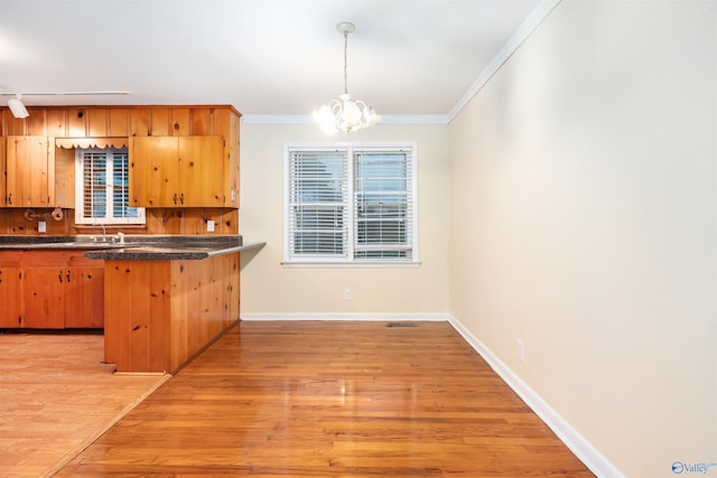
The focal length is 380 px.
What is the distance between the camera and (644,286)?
143 centimetres

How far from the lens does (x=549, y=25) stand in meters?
2.17

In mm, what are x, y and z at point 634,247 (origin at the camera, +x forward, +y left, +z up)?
(1480, -1084, -35)

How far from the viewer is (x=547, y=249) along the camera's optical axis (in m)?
2.19

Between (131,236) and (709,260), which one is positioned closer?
(709,260)

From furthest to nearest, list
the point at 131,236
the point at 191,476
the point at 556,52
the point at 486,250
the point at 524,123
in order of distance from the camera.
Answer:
the point at 131,236 > the point at 486,250 > the point at 524,123 > the point at 556,52 > the point at 191,476

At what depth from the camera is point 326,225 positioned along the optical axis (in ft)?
15.5

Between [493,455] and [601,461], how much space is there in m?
0.46

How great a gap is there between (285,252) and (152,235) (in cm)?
155

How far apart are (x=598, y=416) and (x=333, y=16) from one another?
2689 millimetres

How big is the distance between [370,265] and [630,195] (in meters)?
3.33

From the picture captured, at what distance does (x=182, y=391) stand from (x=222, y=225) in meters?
2.32

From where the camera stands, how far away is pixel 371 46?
2.85 m

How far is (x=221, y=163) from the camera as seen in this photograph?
425 centimetres

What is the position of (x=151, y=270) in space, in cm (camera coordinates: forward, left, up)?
(286, 157, -24)

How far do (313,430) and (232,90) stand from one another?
3.24m

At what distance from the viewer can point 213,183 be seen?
4.23m

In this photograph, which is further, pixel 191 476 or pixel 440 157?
pixel 440 157

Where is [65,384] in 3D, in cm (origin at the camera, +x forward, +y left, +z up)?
(273, 212, -105)

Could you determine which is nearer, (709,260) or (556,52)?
(709,260)

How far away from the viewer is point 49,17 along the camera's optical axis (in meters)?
2.49

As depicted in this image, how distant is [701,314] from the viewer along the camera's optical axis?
1193mm

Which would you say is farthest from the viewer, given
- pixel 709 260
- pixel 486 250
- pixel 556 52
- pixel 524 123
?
pixel 486 250
